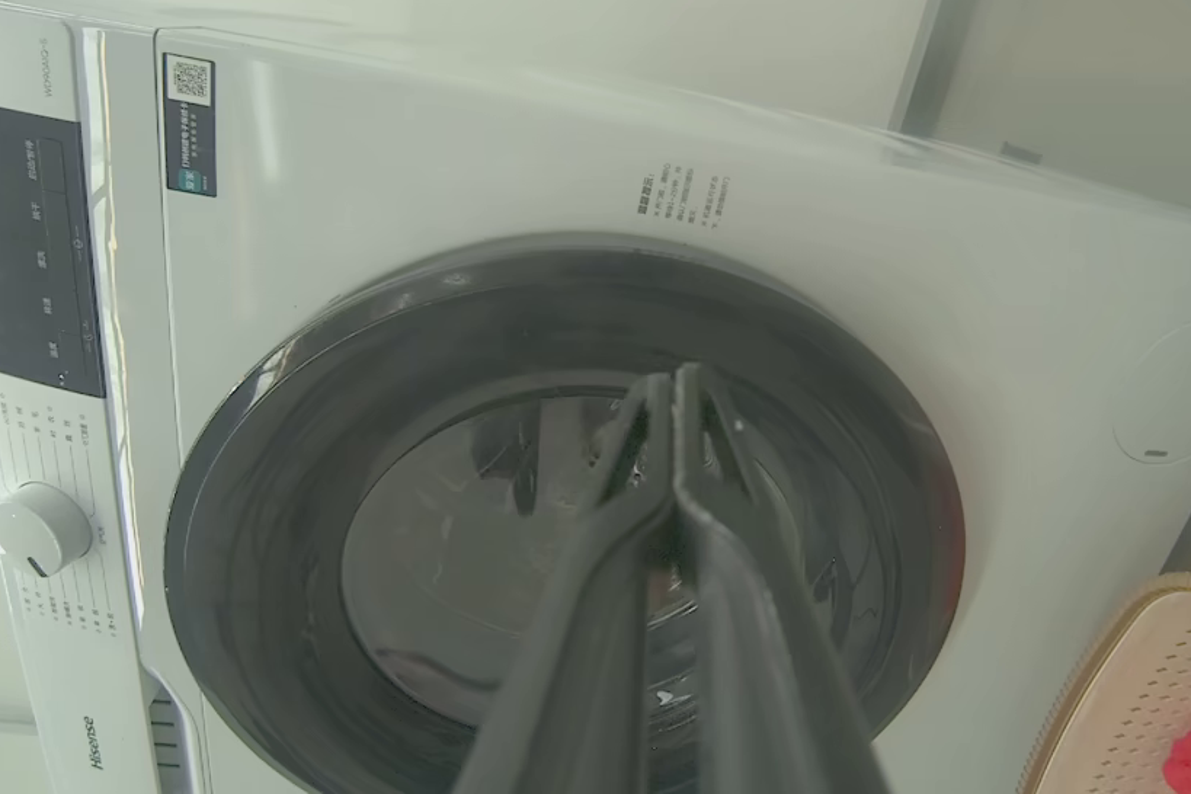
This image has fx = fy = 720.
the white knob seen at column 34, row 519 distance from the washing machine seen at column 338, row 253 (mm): 236
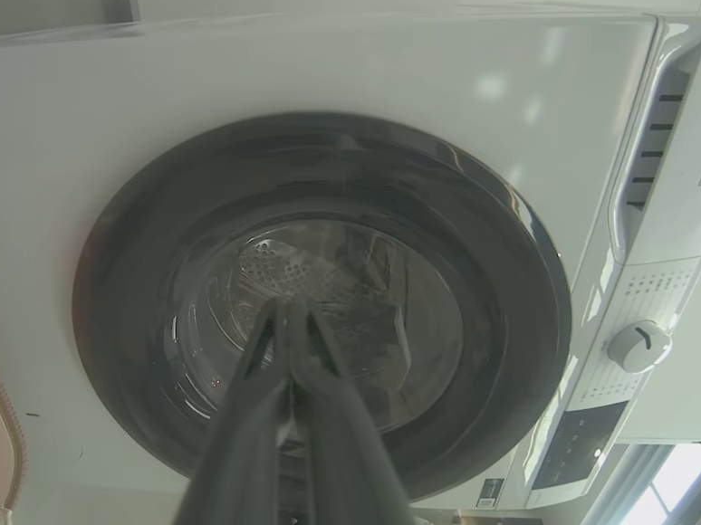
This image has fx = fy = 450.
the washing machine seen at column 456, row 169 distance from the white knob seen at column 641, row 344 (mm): 311
